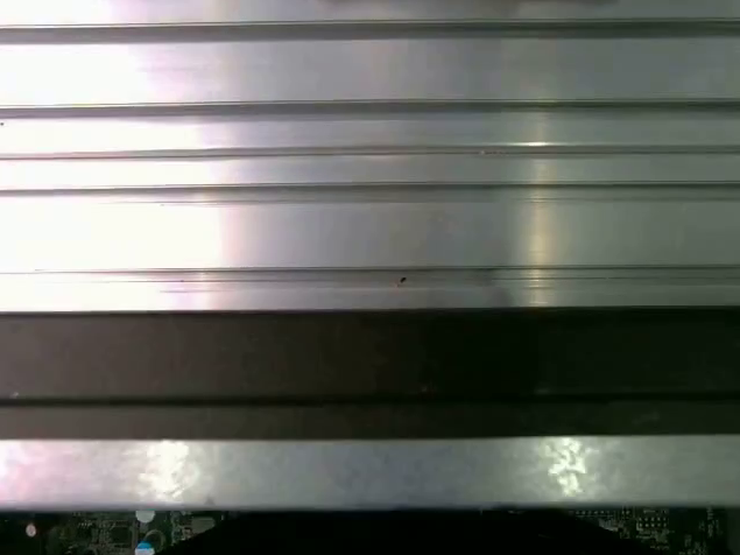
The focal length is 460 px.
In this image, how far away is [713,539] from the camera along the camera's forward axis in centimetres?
18.8

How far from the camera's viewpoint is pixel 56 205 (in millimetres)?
211

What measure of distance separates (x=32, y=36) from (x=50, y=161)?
56mm

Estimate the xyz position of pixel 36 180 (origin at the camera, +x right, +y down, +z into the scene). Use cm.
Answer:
(-15.4, -4.5, 21.1)

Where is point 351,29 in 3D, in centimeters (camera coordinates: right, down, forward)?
(-0.8, -11.1, 20.7)

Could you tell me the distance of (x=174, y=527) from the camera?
18.9 cm

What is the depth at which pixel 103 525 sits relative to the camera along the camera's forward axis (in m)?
0.190

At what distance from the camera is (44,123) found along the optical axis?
0.691ft

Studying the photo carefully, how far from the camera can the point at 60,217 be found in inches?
8.29

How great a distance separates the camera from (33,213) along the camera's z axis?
0.211 metres

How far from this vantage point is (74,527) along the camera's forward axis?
190 mm

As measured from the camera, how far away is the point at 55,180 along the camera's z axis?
0.211 metres

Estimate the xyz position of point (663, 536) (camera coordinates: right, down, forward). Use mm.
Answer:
(123, 108, 189)

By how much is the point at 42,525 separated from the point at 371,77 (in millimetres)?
236
